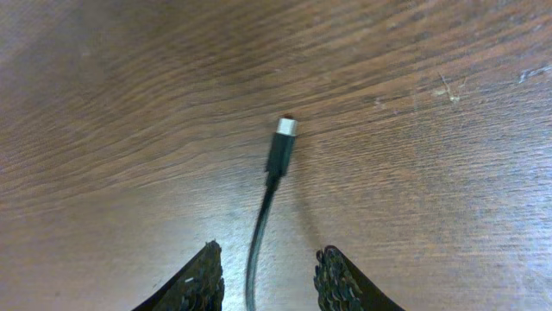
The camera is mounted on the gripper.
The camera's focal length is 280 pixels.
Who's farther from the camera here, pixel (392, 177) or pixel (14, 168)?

Between pixel (14, 168) and pixel (392, 177), the one that lies farther from the camera is pixel (14, 168).

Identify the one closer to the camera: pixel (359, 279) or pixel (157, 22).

Checking pixel (359, 279) against pixel (157, 22), the one with less depth is pixel (359, 279).

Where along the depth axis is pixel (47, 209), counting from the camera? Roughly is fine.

The scene depth at pixel (47, 209) is 24 cm.

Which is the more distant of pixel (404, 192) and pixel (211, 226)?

Of pixel (404, 192) and pixel (211, 226), the more remote from the camera is pixel (211, 226).

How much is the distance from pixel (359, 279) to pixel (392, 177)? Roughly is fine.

From pixel (359, 279) to pixel (392, 177) it is 6 cm.

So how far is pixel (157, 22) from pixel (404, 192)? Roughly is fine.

A straight line from pixel (157, 22) to pixel (404, 192) would be 14 cm long.

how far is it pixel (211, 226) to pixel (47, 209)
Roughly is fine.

The actual distance between pixel (211, 226) and pixel (47, 209) is close to 17 cm.

